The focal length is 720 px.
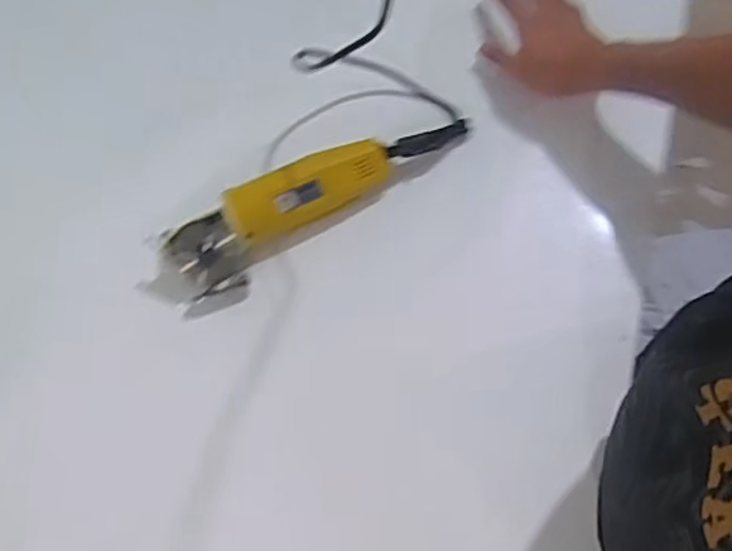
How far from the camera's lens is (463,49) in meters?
1.223

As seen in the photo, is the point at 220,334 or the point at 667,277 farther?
the point at 667,277

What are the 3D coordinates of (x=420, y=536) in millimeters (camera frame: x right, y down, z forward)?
(50, 235, 647)

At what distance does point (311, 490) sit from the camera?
0.656 m

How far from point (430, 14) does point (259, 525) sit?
82.6 centimetres

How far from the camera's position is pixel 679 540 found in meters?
0.365

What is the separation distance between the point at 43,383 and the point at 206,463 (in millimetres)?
201

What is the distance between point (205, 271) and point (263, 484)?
21.7 centimetres

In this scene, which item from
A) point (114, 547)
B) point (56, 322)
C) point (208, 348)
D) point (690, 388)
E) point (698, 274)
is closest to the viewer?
point (690, 388)

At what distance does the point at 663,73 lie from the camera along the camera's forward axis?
0.602 meters

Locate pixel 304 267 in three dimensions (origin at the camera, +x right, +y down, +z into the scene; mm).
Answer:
(-62, -8, 730)

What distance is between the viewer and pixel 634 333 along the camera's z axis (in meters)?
0.706

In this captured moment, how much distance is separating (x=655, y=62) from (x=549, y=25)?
0.198 metres

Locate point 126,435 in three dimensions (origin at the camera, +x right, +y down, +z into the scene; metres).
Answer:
(-0.222, 0.148, 0.666)

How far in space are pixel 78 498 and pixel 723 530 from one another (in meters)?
0.532

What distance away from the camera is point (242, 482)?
0.654 meters

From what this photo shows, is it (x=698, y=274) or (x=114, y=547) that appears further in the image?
(x=698, y=274)

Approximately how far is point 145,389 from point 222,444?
0.307 ft

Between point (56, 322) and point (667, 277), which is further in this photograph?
point (667, 277)

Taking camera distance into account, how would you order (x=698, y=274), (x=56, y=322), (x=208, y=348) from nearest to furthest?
(x=208, y=348)
(x=56, y=322)
(x=698, y=274)

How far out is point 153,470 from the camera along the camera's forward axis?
64.7 centimetres

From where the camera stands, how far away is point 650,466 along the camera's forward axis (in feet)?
1.351

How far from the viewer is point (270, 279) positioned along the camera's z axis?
722mm
